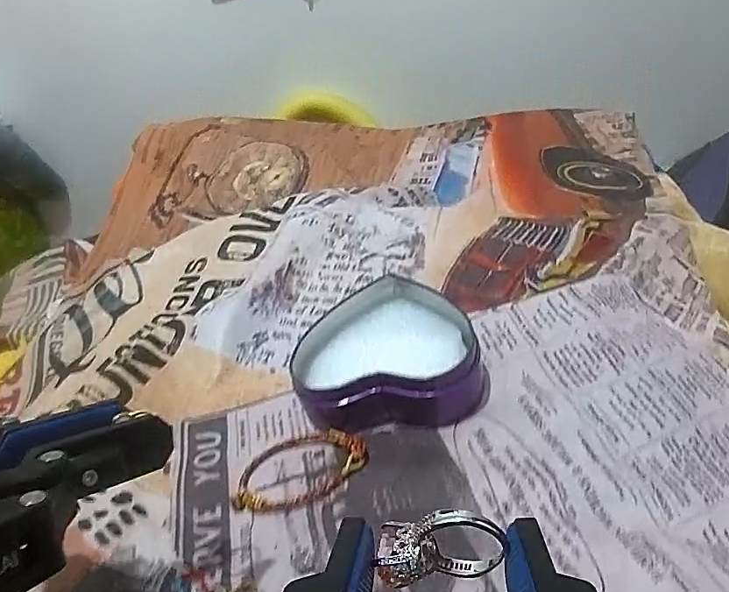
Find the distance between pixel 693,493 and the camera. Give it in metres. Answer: The camera is 0.19 m from pixel 693,493.
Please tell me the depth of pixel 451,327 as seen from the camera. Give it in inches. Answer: I'd estimate 12 in.
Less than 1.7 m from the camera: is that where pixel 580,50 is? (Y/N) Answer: Y
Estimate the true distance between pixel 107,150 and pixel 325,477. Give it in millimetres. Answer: My estimate is 1637 mm.
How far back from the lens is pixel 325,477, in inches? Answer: Roughly 10 in.
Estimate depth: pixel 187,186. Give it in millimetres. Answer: The camera is 667 mm from pixel 187,186.
